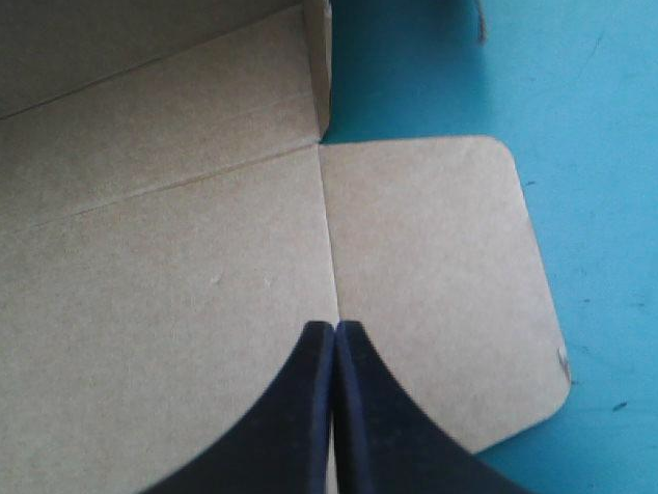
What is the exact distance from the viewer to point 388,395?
3.44 inches

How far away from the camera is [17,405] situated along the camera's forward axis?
310mm

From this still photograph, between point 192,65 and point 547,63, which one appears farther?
point 192,65

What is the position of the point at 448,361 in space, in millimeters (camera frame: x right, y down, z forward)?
(53, 51, 232)

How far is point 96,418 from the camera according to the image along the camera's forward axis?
0.29m

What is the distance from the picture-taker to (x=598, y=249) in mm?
225

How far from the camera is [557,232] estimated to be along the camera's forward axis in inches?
9.14

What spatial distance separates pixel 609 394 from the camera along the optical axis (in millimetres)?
211

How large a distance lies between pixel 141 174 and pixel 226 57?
0.09 metres

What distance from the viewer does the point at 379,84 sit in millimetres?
282

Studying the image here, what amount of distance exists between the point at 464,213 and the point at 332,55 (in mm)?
126

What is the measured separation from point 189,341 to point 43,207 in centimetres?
15.2

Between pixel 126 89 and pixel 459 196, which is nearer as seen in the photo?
pixel 459 196

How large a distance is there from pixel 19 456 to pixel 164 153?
0.635ft

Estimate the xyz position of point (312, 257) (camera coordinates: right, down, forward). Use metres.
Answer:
(-0.008, 0.006, 0.269)

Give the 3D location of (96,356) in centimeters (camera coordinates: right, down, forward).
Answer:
(-13.4, 6.3, 29.9)

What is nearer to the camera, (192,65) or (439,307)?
(439,307)

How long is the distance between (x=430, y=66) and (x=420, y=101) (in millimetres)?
21

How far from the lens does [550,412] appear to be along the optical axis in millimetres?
215

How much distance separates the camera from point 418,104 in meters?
0.27

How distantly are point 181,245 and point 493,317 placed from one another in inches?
6.93
